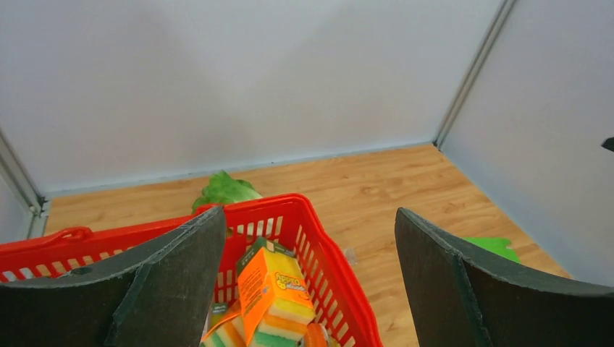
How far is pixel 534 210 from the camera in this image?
2.869 feet

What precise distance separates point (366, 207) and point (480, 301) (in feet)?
2.49

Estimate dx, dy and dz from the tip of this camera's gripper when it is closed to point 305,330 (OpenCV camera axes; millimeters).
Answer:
(-8, 188, 266)

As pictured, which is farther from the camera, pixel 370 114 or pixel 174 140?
pixel 370 114

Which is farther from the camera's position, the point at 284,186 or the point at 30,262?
the point at 284,186

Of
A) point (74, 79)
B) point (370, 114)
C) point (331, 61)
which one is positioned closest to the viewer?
point (74, 79)

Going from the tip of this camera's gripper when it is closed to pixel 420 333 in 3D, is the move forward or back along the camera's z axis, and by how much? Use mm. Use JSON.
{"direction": "back", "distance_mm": 36}

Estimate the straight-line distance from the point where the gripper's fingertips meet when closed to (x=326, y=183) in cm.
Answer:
72.0

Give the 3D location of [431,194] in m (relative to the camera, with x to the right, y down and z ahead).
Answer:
(0.344, 0.053, 0.903)

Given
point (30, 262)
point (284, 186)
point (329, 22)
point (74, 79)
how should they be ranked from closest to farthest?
point (30, 262), point (74, 79), point (329, 22), point (284, 186)

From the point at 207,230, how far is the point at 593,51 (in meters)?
0.94

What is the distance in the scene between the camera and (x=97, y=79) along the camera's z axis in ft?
1.99

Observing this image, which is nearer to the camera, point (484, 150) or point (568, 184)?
point (568, 184)

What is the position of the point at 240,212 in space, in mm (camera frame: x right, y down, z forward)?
(-104, 51, 448)

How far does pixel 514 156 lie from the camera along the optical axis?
904 millimetres

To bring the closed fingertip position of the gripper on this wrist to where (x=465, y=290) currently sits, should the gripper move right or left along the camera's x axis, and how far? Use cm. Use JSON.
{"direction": "right", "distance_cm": 4.1}

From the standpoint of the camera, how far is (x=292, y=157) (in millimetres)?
933

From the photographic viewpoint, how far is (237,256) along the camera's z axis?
48.5 cm

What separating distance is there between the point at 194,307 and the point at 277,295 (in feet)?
0.98

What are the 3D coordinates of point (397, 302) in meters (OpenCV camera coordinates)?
(0.173, 0.257, 0.634)

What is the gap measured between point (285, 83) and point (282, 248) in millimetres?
440

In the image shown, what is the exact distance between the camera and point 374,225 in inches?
30.74

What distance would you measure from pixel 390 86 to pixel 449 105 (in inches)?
11.25

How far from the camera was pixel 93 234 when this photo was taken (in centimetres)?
38.4

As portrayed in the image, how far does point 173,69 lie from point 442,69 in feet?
2.44

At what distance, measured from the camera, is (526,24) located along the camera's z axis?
0.82 metres

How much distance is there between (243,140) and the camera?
0.83m
